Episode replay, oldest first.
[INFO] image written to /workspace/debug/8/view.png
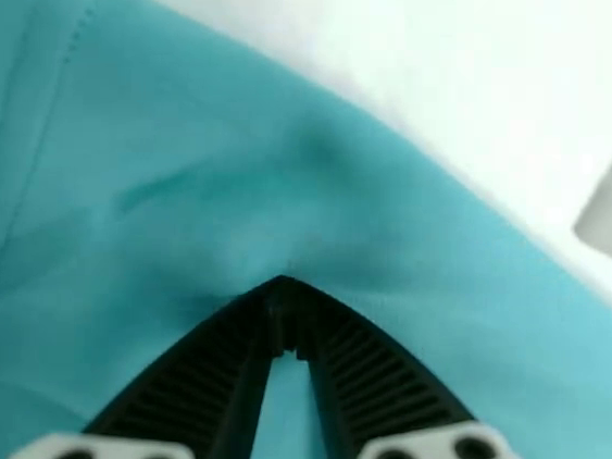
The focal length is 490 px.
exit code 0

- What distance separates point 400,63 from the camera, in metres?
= 0.132
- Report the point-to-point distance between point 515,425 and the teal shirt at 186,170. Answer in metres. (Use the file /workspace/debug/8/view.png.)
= 0.130
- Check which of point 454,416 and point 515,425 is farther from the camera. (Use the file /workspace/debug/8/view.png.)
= point 515,425
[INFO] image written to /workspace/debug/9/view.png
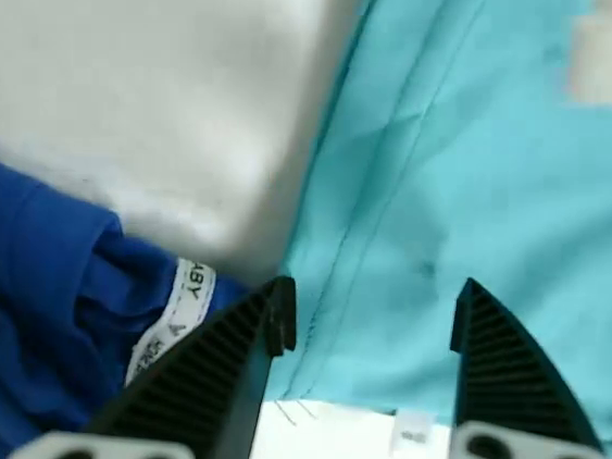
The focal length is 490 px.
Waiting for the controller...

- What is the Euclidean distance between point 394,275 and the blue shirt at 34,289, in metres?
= 0.098
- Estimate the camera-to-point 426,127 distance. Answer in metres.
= 0.133
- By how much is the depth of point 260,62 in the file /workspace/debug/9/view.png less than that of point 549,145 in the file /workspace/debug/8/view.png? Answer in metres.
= 0.020
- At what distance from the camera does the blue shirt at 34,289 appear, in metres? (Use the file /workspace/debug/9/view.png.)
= 0.132
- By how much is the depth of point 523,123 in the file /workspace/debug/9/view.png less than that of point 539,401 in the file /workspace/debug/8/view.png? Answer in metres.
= 0.020
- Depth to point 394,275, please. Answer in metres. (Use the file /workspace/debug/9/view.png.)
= 0.143
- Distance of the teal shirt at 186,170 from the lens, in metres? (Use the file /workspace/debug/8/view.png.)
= 0.134
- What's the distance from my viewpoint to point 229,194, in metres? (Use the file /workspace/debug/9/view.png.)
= 0.137
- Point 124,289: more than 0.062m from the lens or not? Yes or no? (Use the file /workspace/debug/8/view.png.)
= Yes
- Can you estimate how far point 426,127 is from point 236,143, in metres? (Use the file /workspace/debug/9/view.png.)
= 0.052
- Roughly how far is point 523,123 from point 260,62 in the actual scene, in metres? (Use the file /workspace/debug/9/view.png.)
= 0.075
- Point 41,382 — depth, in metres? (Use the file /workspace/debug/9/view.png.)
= 0.140
